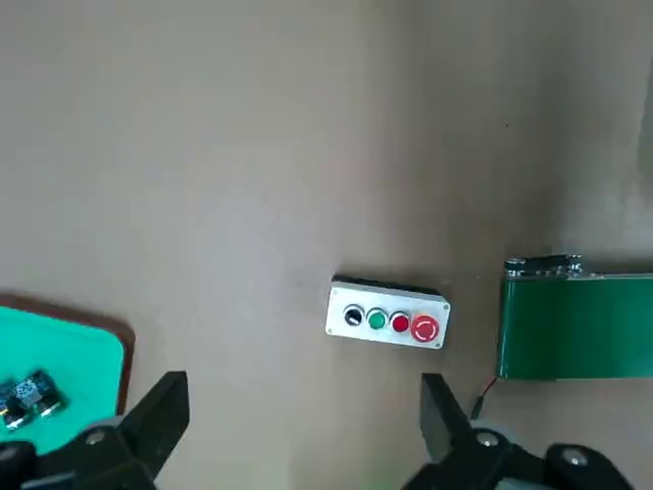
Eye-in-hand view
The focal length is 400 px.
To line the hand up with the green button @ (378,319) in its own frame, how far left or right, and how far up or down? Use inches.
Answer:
right: 2.8 in, down: 3.7 in
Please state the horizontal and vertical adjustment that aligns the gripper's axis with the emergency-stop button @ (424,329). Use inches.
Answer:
right: 5.3 in, down: 4.2 in
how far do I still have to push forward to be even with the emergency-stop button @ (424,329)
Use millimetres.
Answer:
380 mm
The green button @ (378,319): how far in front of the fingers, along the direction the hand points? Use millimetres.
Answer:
389 mm
